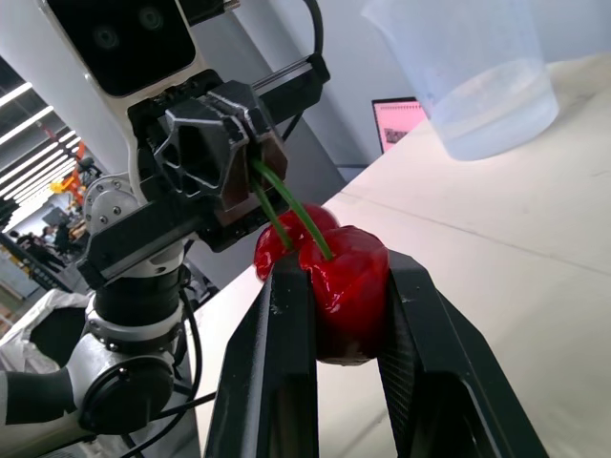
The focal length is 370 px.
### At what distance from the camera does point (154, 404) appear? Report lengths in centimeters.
28.2 cm.

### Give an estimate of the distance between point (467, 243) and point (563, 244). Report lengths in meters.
0.095 m.

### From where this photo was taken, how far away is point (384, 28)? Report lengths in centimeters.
49.0 cm.

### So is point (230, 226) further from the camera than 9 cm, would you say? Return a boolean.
True

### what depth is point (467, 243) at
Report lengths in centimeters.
41.2 cm.

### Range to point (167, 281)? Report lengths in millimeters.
266 mm.

